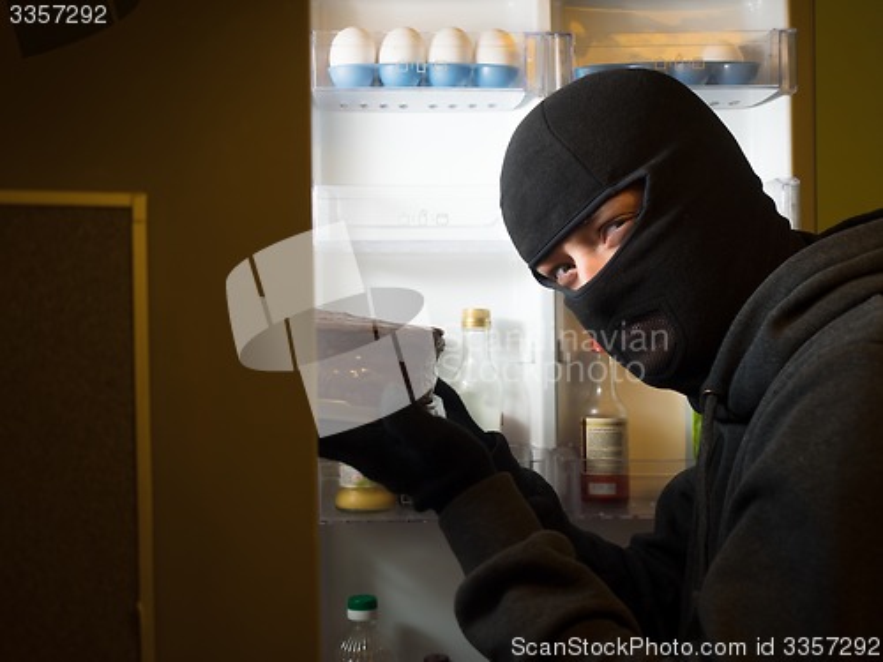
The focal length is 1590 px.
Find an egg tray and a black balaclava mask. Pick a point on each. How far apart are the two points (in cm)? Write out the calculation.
Egg tray: at (419, 80), depth ≈ 180.8 cm
Black balaclava mask: at (673, 221), depth ≈ 141.0 cm
Difference across the image ≈ 29.7 cm
Depth difference = 180.8 − 141.0 = 39.8 cm
Total distance = √(difference across the image² + depth difference²) = √(29.7² + 39.8²) = 49.7 cm
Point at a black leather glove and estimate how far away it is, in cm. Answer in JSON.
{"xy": [414, 456], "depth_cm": 141.7}
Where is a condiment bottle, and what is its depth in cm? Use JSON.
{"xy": [603, 435], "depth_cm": 186.5}
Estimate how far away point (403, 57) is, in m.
1.79
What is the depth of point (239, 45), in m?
1.21
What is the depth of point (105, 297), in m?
1.19
